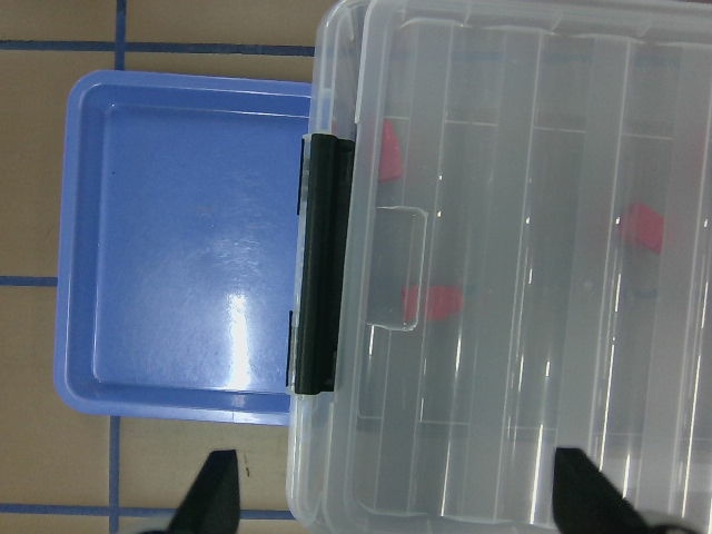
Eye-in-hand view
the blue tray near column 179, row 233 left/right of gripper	left
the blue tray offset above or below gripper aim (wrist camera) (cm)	6 up
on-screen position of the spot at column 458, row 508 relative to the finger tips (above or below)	below
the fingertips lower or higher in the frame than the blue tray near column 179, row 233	lower
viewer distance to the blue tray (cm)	52
